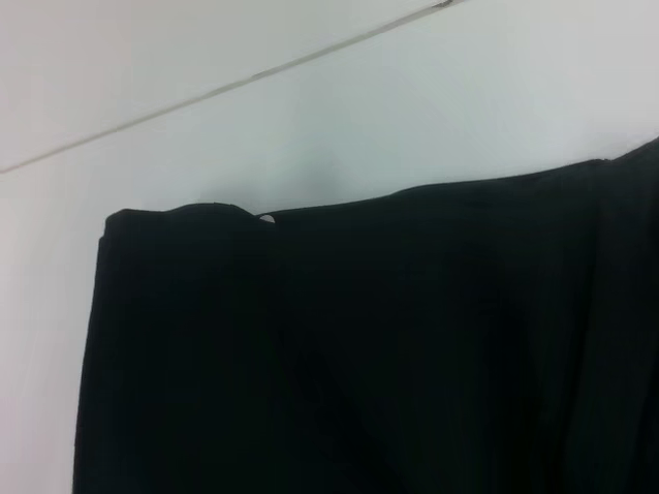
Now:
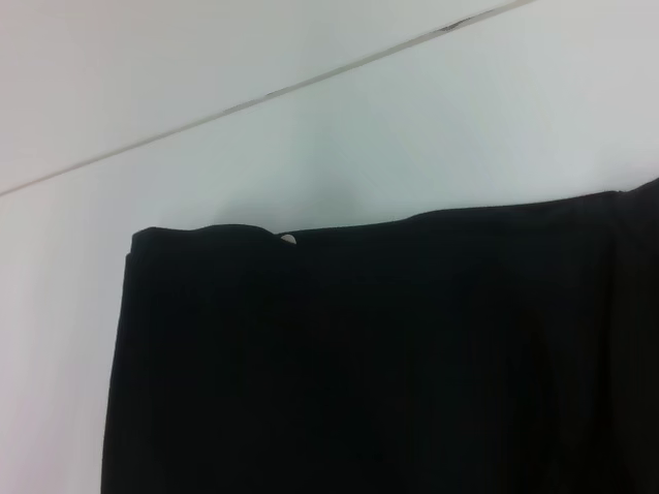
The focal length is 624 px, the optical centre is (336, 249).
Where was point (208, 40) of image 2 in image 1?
[193, 22]
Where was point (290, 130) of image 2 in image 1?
[275, 109]
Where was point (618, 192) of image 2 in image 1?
[603, 160]
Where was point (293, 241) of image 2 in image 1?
[273, 221]
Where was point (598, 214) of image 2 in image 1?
[584, 183]
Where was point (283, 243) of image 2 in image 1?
[262, 224]
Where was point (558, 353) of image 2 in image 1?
[542, 326]
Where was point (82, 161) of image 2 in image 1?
[67, 147]
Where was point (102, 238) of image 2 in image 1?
[86, 223]
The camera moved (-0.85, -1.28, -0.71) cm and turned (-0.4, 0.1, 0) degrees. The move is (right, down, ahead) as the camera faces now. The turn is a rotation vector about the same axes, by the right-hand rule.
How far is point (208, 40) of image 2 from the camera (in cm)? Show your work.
Same point in image 1: (193, 22)
Lens distortion: small
Corrected for the turn = (193, 22) rotated by (0.4, -0.1, 0) degrees = (191, 17)
Parallax in y = 17 - 40 = -23 px
Pixels from centre = 17 - 249 = -232 px
Depth = (focal length * move down - pixels from centre * move ahead) / parallax = (624 * (-1.28) - (-232) * (-0.71)) / (-23) = (-798.72 - 164.72) / (-23) = -963.44 / (-23) = 41.9 cm
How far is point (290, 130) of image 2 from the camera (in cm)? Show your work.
Same point in image 1: (275, 109)
Lens distortion: small
Corrected for the turn = (275, 109) rotated by (0.4, -0.1, 0) degrees = (274, 104)
Parallax in y = 104 - 130 = -26 px
Pixels from centre = 104 - 249 = -145 px
Depth = (focal length * move down - pixels from centre * move ahead) / parallax = (624 * (-1.28) - (-145) * (-0.71)) / (-26) = (-798.72 - 102.95) / (-26) = -901.67 / (-26) = 34.7 cm
